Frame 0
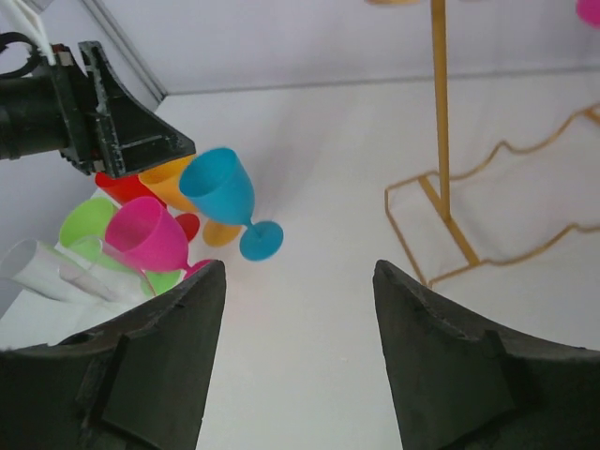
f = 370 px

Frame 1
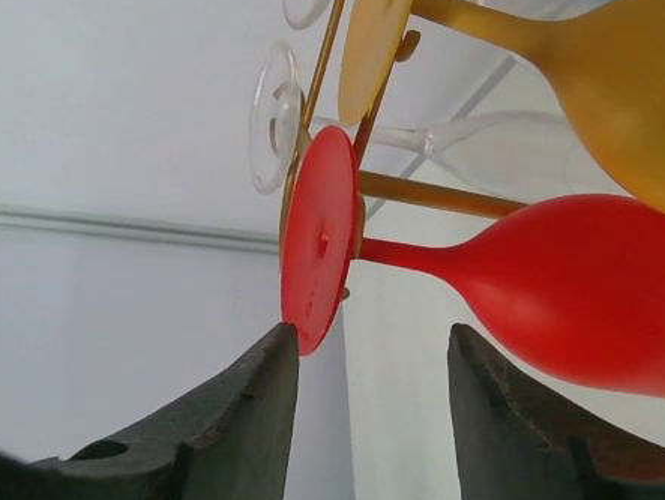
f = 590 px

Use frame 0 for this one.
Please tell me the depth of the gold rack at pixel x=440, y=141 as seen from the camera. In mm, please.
It's about 363 mm away.
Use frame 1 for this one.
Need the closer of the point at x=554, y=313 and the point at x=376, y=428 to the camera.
The closer one is the point at x=554, y=313.
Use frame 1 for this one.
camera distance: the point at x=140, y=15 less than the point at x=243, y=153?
Yes.
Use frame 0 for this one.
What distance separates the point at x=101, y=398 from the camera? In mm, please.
The camera is 57 mm from the point at x=101, y=398.
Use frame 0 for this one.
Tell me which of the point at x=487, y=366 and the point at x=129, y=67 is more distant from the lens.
Probably the point at x=129, y=67.
